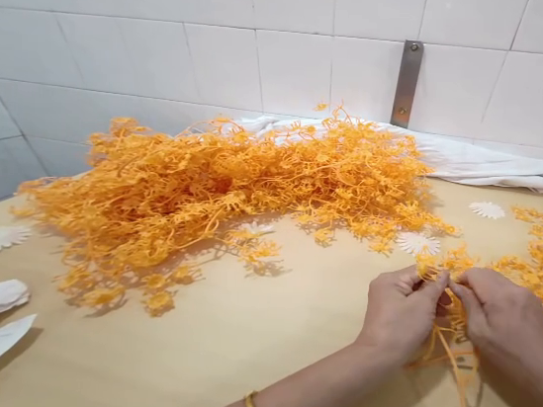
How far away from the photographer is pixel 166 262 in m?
0.405

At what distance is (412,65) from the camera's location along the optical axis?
1.530 ft

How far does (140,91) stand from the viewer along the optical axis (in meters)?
0.803

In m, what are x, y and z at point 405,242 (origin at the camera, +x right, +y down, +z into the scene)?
(0.172, 0.070, 0.380)

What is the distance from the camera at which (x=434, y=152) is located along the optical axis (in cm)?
51.4

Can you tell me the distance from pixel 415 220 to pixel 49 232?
44.8cm

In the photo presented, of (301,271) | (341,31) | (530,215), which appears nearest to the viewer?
(301,271)

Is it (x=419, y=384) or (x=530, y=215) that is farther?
(x=530, y=215)

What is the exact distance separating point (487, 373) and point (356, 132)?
399mm

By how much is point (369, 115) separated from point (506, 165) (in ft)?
0.958

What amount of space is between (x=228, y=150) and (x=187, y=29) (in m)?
0.407

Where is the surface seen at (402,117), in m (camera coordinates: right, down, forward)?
(0.243, -0.220, 0.539)

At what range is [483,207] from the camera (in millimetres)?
435

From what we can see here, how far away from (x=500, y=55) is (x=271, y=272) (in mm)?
547

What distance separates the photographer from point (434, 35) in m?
0.424

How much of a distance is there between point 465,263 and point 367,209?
16.7 cm

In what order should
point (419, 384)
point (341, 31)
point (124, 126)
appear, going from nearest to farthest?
point (419, 384) → point (341, 31) → point (124, 126)

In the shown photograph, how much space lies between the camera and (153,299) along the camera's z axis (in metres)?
0.345

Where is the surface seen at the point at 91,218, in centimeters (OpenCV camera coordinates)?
(-17.2, 1.9, 39.4)

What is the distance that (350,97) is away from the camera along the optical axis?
567 millimetres

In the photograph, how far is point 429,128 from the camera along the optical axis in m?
0.526

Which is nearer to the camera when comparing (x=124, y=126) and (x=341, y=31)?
(x=341, y=31)
